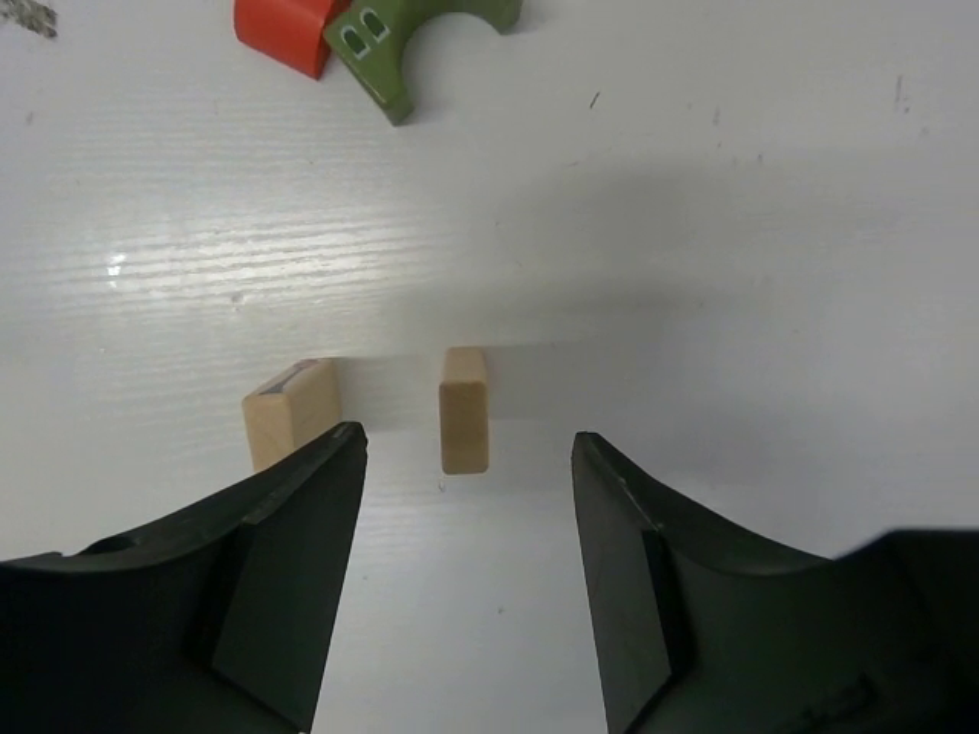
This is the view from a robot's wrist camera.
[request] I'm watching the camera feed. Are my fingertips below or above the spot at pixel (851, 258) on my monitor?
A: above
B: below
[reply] B
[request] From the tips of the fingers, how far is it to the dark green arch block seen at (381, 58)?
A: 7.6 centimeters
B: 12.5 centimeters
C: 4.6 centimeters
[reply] B
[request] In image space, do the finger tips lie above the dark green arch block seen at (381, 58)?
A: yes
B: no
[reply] B
